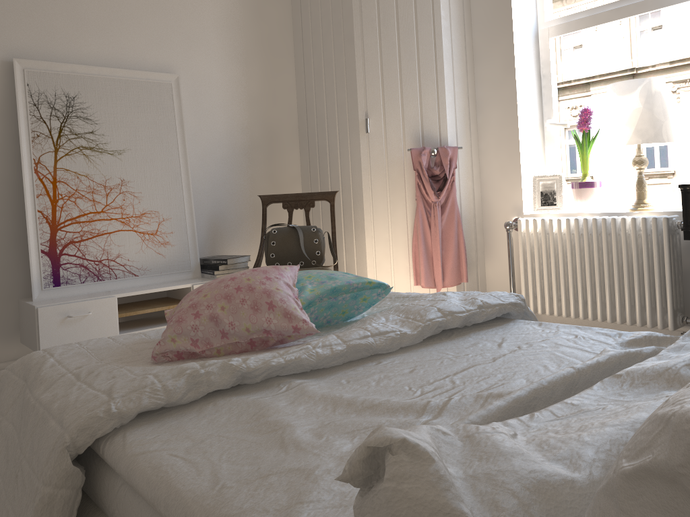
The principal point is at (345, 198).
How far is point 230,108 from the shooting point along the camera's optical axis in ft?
12.0

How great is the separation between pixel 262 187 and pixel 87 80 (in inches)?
47.3

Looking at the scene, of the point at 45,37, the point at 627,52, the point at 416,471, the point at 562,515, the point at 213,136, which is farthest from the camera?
the point at 213,136

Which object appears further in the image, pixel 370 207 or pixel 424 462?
pixel 370 207

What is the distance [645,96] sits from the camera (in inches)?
113

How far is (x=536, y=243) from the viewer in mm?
3201

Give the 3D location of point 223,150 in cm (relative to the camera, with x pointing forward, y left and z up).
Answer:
(361, 74, 29)

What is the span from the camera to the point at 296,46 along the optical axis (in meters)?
3.96

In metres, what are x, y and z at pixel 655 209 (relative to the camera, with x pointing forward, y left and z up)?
(2.96, -1.55, -0.05)

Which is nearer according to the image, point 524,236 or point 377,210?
point 524,236

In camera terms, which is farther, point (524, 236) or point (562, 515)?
point (524, 236)

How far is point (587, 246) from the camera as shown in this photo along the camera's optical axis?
9.78 feet

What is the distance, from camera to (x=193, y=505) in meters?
0.73

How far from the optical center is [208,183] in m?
3.54

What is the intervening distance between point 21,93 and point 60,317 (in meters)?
1.09

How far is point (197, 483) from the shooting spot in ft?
2.54

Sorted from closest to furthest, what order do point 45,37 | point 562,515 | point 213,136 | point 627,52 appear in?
point 562,515 < point 45,37 < point 627,52 < point 213,136

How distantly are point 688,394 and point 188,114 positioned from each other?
336 centimetres

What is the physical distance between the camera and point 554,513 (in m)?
0.52

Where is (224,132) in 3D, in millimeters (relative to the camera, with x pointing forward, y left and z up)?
(3619, 736, 405)

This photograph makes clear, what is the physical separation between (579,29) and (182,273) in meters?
2.62

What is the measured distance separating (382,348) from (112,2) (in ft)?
8.86

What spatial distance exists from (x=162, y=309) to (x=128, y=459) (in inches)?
86.5
